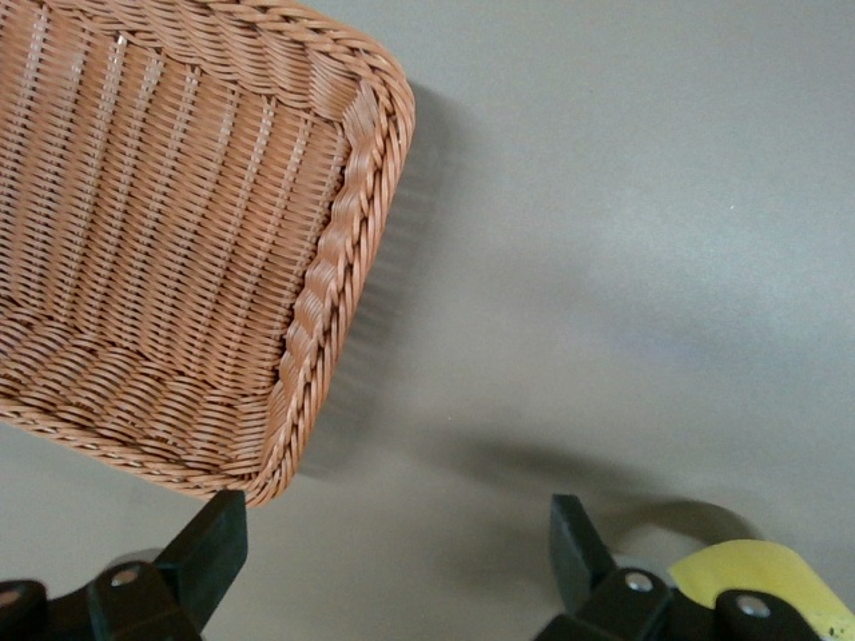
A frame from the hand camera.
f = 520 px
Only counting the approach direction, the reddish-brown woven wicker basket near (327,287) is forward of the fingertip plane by 85 millimeters.
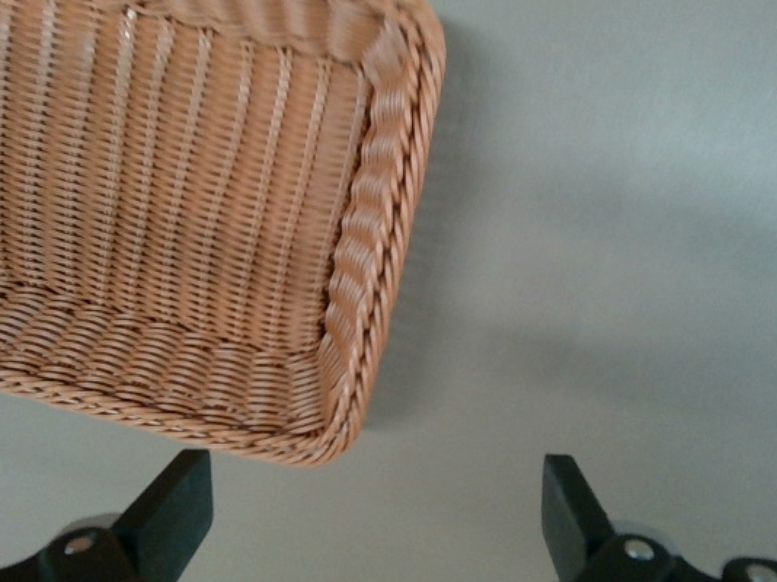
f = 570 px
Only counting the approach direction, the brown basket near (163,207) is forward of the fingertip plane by 168 millimeters.
